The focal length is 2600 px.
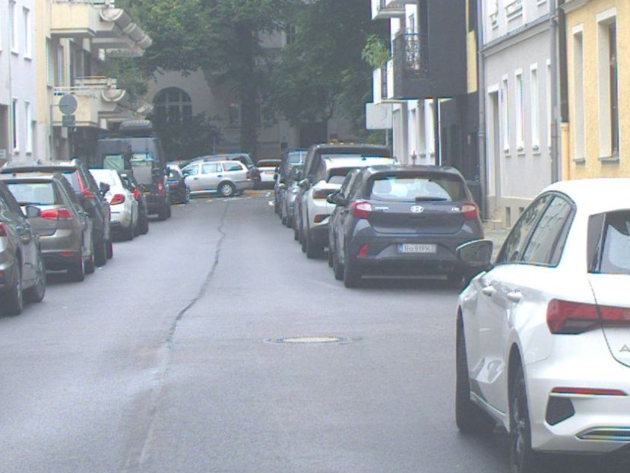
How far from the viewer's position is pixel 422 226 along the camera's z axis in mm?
31113

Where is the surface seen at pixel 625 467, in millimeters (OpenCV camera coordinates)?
(1311, 969, 11060)

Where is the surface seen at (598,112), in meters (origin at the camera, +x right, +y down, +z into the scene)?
(4.51, -1.97, 41.52)

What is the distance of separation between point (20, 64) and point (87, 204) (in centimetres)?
3440

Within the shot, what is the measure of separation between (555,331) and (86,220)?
22.9 m

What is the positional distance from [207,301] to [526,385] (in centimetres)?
1537

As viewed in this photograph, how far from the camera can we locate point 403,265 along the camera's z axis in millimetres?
31784

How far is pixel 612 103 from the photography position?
3944 cm

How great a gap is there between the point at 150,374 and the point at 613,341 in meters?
7.08

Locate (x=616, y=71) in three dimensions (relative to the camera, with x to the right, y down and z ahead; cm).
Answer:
(450, -245, 3895)

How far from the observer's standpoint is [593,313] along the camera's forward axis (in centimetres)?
1121

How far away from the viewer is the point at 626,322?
11.1 m

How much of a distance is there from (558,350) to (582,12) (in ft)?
104

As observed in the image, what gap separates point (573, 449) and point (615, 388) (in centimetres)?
34

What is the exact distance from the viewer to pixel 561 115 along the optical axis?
46.5 metres

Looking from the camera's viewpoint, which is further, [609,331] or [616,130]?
[616,130]

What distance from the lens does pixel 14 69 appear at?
217 ft

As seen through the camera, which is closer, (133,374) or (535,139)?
(133,374)

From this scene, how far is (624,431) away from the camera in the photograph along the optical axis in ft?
36.2

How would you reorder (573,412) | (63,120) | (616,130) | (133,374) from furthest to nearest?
(63,120)
(616,130)
(133,374)
(573,412)

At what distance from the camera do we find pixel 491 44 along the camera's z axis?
58.7 m

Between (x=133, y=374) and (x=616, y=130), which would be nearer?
(x=133, y=374)

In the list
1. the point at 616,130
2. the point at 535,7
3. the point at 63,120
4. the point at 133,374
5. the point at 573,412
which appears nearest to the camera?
the point at 573,412
